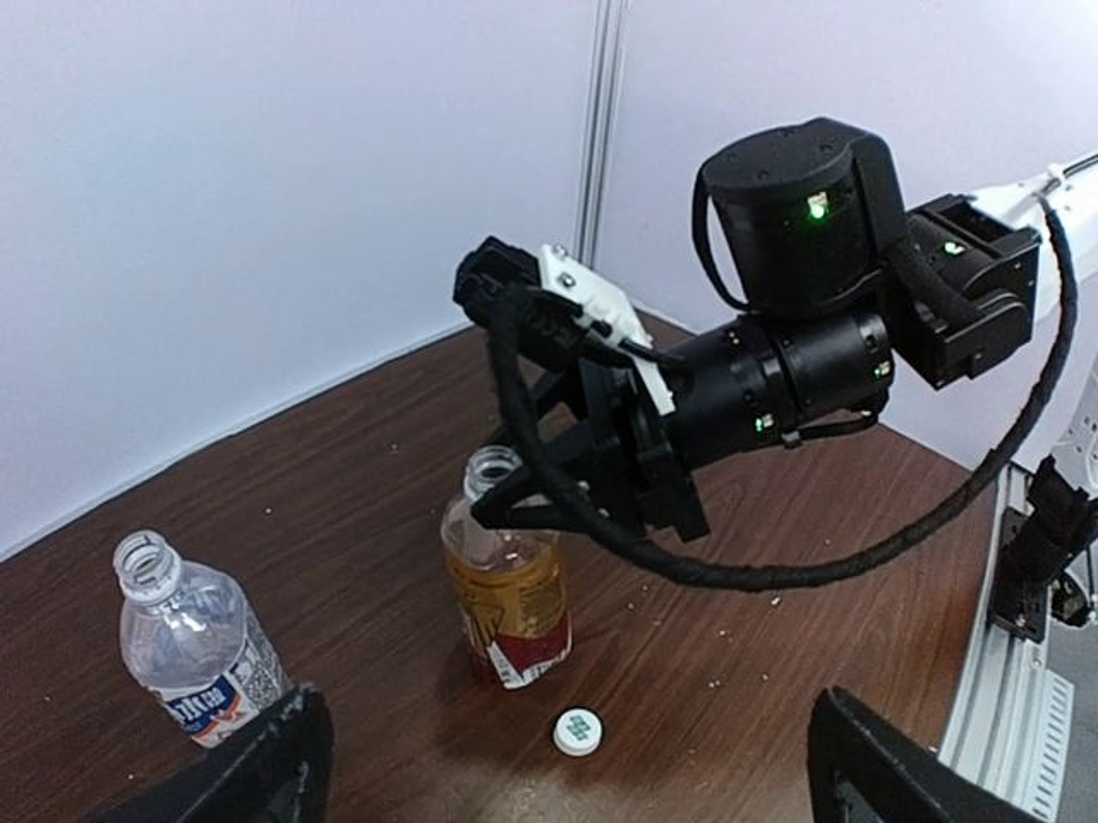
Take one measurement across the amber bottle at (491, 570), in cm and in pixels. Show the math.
Physical size ≈ 6.0 cm
Edge pixels: (454, 579), (559, 554)
Apparent size = √((559 - 454)² + (579 - 554)²) = 108 px
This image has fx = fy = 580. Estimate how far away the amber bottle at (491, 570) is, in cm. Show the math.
Distance = focal length · physical size / apparent size = 580 · 6.0 / 108 = 32.2 cm
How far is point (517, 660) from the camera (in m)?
0.344
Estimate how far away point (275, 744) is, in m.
0.073
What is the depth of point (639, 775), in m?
0.324
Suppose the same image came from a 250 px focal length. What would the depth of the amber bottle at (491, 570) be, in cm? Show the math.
Distance = focal length · physical size / apparent size = 250 · 6.0 / 108 = 13.9 cm
